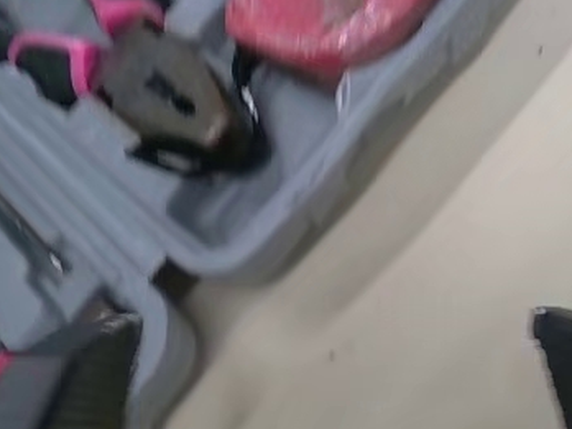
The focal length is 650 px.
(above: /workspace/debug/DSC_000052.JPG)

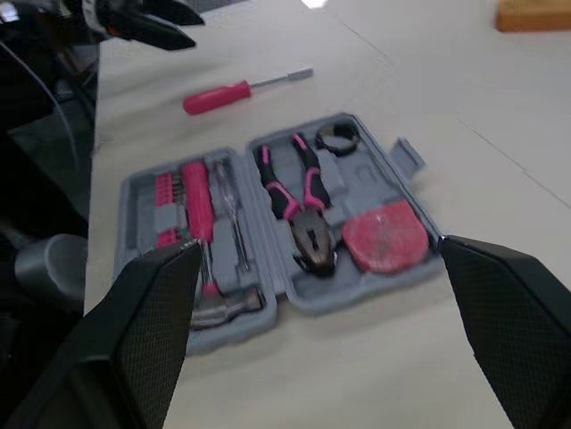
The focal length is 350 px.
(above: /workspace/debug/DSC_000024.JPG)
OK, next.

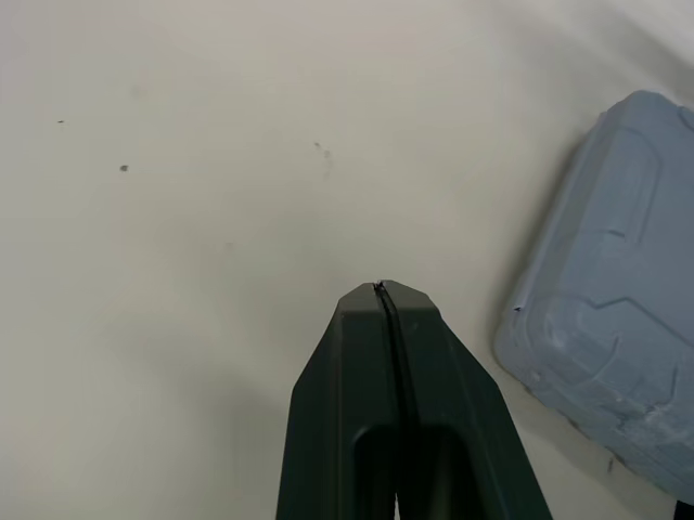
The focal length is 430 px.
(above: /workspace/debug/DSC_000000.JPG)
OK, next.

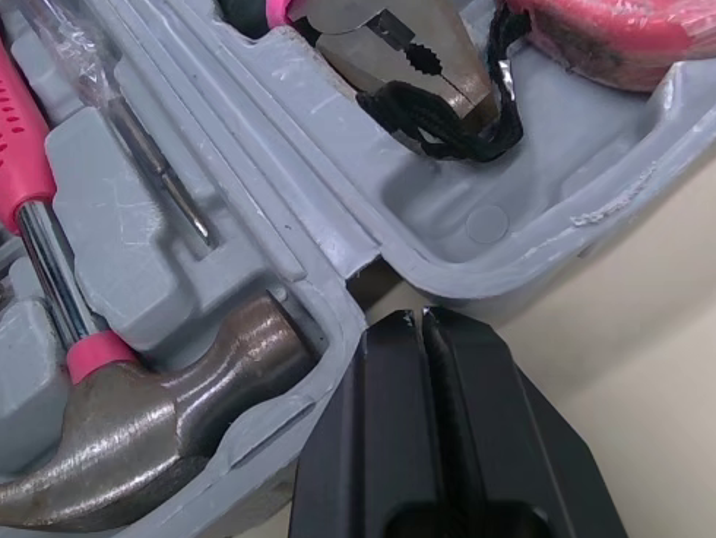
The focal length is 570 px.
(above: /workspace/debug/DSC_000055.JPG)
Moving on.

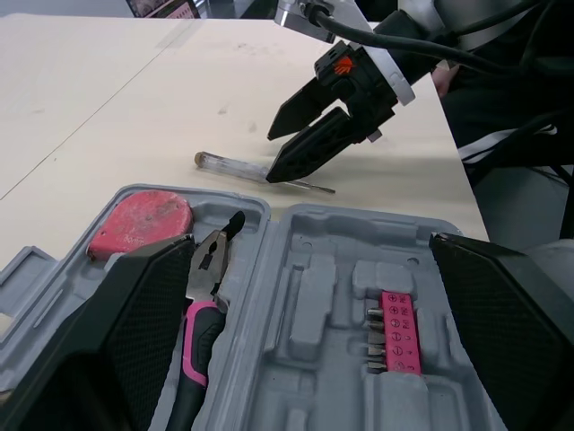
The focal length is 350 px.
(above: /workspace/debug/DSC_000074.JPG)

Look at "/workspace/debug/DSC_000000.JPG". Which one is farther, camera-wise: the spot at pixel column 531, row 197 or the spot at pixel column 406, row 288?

The spot at pixel column 531, row 197.

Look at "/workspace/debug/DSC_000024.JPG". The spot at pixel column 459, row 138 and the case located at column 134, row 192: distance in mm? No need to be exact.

About 328 mm.

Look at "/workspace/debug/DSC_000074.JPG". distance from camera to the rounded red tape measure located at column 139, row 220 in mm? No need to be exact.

About 244 mm.

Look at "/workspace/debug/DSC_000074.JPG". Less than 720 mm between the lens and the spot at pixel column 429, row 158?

Yes.

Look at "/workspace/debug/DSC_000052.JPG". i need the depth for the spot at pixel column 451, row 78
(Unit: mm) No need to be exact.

About 160 mm.

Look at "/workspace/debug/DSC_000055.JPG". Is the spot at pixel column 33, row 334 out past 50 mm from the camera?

Yes.

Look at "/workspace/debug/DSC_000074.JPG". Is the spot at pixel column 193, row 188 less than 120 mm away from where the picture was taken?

No.

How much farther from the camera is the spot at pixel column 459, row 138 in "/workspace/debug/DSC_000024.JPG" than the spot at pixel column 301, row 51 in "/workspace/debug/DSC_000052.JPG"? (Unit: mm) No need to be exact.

192 mm.

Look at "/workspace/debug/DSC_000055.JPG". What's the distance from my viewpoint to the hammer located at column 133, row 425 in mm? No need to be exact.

About 98 mm.

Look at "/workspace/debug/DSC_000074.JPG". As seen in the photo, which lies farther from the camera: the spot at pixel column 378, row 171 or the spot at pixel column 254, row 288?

The spot at pixel column 378, row 171.

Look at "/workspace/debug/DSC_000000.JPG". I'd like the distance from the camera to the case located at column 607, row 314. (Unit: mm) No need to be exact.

About 157 mm.

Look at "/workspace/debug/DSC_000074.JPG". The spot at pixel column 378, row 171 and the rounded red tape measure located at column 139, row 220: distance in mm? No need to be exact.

About 190 mm.

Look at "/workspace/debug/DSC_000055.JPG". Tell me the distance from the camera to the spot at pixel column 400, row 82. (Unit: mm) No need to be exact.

About 104 mm.

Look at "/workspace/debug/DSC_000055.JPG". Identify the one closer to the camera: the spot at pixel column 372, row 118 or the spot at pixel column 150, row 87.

The spot at pixel column 372, row 118.

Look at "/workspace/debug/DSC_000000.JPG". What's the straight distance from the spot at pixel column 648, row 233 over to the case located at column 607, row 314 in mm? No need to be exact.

About 49 mm.

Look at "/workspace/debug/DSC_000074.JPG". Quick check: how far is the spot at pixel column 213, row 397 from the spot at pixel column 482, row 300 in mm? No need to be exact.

About 136 mm.

